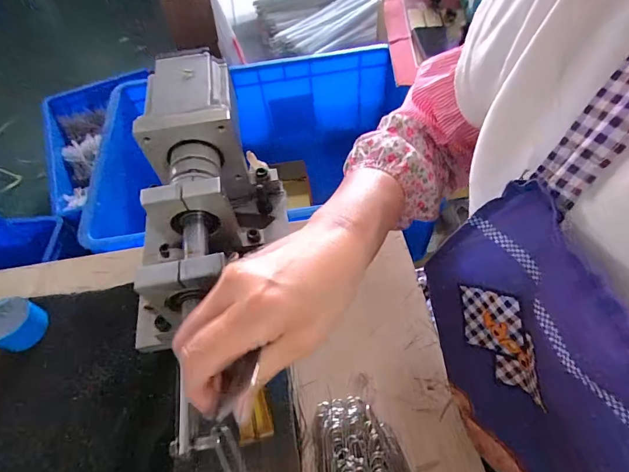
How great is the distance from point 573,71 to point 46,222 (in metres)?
1.303

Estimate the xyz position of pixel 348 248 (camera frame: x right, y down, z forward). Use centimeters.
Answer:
(2.2, 0.8, 23.7)

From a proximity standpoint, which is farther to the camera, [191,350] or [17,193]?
[17,193]

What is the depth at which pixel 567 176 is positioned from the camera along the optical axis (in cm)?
17.8

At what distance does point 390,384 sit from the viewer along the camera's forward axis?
1.246 feet

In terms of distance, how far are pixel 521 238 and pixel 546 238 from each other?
0.58 inches

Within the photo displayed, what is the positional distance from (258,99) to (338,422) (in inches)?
28.63

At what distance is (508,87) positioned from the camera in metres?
0.217

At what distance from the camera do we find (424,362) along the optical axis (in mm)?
389

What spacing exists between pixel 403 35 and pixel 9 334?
82.6 centimetres

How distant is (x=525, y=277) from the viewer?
21.1 centimetres

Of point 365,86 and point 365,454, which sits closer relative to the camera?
point 365,454

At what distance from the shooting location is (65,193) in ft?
3.997

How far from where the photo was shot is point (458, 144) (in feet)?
1.042

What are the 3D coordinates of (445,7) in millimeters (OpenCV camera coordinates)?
(286, -496, 826)

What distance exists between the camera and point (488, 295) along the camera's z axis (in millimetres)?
241

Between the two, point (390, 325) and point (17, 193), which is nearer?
point (390, 325)

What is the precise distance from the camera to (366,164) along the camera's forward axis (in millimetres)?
306

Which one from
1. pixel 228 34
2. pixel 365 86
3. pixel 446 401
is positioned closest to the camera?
pixel 446 401

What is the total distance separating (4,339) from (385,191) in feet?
1.319

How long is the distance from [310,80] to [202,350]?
2.508ft

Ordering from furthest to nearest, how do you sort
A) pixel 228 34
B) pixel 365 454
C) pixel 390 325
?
pixel 228 34
pixel 390 325
pixel 365 454

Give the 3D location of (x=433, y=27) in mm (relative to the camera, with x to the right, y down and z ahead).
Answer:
(258, -449, 819)
